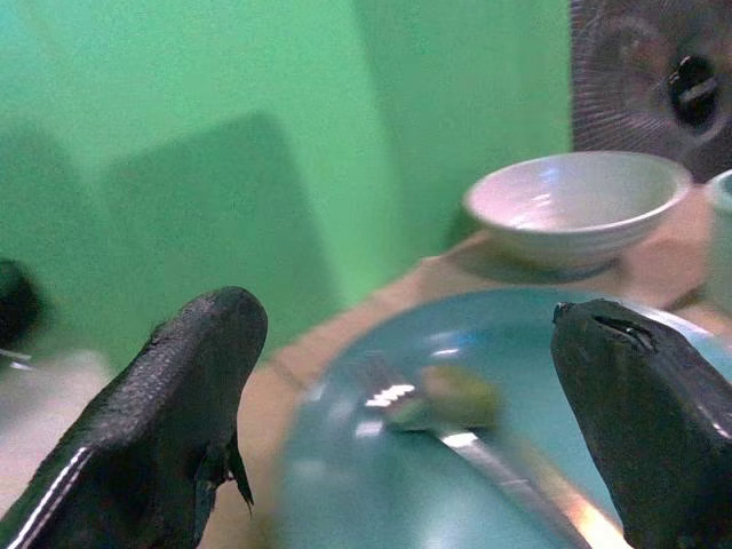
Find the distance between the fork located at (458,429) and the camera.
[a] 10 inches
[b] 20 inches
a
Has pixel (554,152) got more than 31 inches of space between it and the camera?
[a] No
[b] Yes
a
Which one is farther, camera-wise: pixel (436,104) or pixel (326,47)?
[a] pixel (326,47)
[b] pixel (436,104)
b
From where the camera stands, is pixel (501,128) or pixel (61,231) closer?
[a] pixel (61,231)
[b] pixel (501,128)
a
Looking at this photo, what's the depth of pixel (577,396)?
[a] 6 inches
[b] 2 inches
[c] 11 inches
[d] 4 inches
d
